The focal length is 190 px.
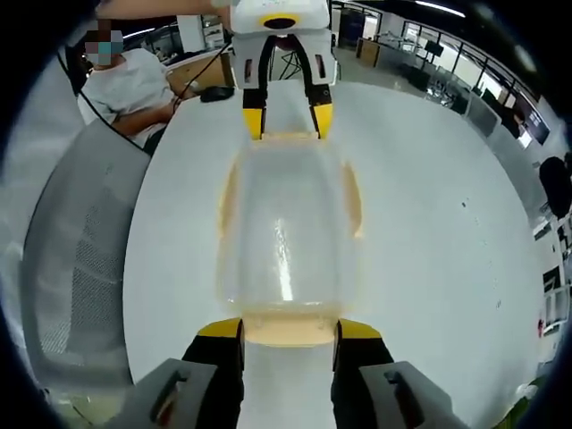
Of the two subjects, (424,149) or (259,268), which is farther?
(424,149)

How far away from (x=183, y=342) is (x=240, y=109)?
1.435 ft

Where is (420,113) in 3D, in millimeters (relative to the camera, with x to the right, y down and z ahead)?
(401, -351, 378)

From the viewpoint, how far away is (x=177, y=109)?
391 mm

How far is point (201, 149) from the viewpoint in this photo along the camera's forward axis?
289mm

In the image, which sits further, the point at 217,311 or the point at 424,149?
the point at 424,149

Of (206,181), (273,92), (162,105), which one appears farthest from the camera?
(162,105)

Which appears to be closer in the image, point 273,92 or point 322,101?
point 322,101

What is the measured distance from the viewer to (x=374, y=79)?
2.210 metres

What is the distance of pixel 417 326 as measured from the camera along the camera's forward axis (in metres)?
0.161

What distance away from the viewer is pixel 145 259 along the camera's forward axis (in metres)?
0.203

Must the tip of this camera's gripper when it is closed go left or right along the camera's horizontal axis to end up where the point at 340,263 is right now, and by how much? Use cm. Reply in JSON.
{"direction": "right", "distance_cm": 4.7}

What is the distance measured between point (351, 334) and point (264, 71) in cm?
22.5

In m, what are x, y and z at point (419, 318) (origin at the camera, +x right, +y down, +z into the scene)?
(0.157, 0.105, 0.165)

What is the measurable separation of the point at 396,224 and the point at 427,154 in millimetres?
223

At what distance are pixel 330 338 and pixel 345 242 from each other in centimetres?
12.2

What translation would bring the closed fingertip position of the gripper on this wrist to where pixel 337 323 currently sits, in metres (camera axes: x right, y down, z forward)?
(0.019, 0.002, -0.026)

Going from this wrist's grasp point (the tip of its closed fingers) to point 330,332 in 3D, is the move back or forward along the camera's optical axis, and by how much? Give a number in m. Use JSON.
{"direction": "back", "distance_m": 0.022}

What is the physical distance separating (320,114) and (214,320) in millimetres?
242

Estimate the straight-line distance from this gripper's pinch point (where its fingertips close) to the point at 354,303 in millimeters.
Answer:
82

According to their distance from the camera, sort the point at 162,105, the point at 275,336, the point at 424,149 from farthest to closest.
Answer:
the point at 162,105
the point at 424,149
the point at 275,336

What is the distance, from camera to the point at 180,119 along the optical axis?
35.8 cm

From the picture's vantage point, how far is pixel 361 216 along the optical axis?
223 millimetres

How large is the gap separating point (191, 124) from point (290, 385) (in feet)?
1.610

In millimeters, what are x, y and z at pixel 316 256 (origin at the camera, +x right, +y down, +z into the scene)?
(31, 28, 192)

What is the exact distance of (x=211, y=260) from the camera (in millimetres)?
203

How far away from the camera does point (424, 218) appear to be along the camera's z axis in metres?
0.222
